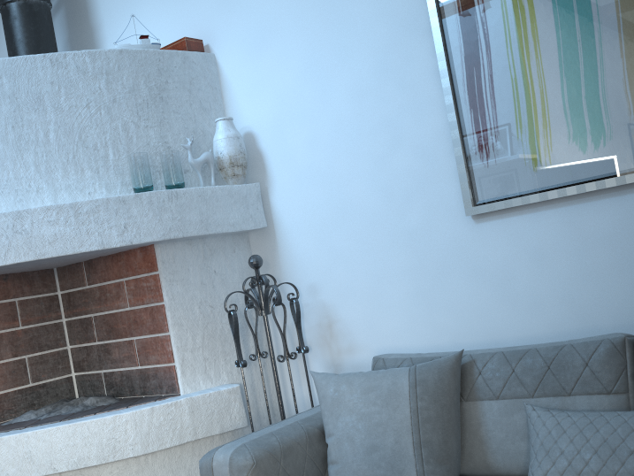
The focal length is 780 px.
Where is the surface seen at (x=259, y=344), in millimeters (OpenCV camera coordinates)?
(-290, 538, 3935)

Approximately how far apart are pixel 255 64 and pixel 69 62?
0.89m

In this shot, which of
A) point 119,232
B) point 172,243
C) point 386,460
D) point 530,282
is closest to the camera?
point 386,460

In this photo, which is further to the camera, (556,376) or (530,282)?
(530,282)

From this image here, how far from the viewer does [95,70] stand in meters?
3.63

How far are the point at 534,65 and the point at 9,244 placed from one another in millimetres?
2266

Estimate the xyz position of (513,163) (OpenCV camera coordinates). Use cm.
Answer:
(77, -29, 312)

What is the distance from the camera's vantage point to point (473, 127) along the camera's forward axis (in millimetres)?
3211

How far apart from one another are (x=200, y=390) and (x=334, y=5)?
1.88 meters

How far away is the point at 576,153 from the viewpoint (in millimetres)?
2975

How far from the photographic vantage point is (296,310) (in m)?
3.61

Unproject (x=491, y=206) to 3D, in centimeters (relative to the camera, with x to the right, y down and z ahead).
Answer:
(70, -13, 319)

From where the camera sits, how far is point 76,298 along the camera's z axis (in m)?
3.99

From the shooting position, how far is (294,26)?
12.3 ft

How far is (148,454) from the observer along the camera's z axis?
138 inches

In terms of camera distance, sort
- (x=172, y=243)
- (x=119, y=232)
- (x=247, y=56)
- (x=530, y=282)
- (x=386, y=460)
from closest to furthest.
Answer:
(x=386, y=460)
(x=530, y=282)
(x=119, y=232)
(x=172, y=243)
(x=247, y=56)

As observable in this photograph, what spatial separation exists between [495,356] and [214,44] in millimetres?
2296

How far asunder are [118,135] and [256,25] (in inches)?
34.7

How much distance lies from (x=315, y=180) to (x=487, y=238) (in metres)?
0.91

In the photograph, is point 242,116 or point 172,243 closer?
point 172,243

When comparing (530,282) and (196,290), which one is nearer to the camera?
(530,282)

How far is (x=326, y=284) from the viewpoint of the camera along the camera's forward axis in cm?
374

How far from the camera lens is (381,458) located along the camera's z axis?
2439 mm
